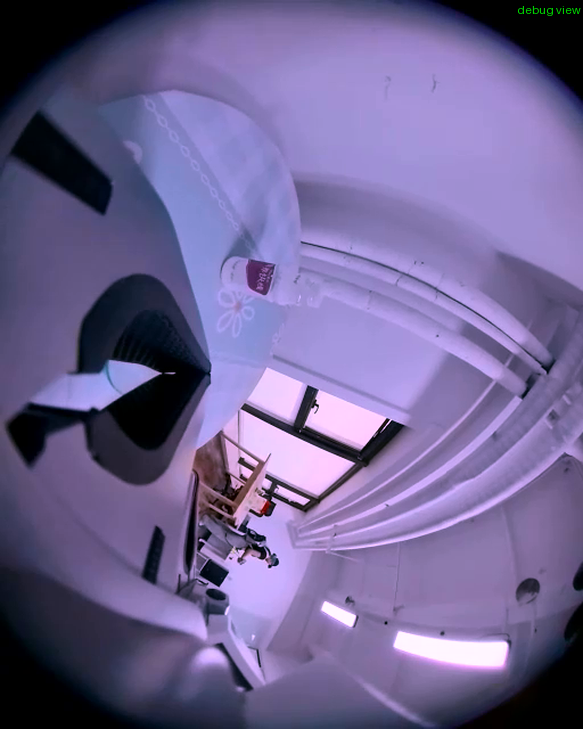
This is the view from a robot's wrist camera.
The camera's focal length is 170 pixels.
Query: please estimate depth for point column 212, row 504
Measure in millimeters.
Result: about 2617 millimetres
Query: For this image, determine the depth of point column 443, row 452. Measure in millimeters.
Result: about 939 millimetres
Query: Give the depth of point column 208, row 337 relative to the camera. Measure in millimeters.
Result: about 338 millimetres
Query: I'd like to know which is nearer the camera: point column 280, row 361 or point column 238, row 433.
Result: point column 280, row 361
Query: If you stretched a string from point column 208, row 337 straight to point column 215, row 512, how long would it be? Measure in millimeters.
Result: about 4408 millimetres
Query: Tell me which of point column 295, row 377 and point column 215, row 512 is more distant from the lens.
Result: point column 215, row 512
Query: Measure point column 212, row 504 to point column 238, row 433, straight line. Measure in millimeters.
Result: about 1800 millimetres
